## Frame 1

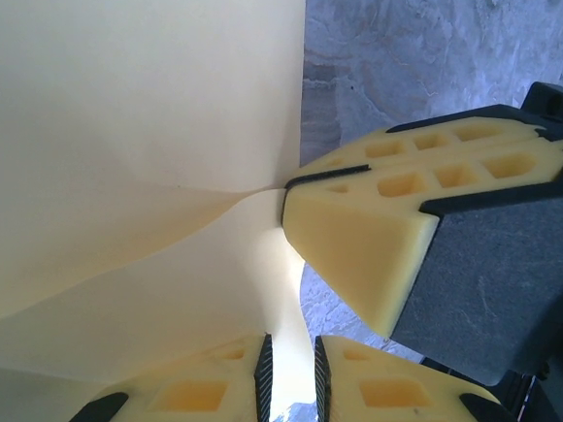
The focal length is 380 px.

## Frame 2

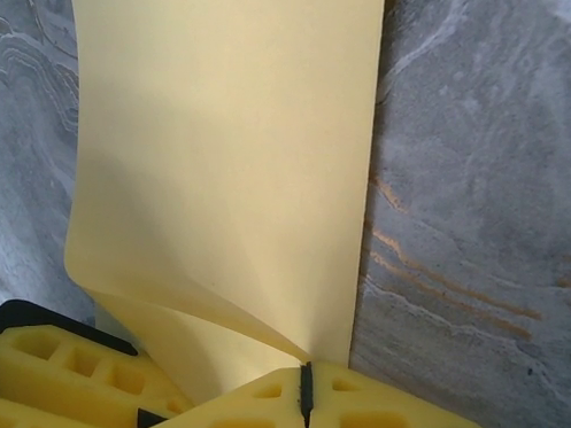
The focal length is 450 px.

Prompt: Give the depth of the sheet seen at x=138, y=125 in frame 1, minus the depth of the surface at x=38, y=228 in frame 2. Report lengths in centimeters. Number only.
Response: -9.7

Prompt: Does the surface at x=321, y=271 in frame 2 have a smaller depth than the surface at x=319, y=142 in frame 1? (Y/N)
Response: Y

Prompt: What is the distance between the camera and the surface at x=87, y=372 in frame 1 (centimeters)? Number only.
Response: 7.6

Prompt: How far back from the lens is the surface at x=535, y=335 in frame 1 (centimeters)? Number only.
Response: 8.7

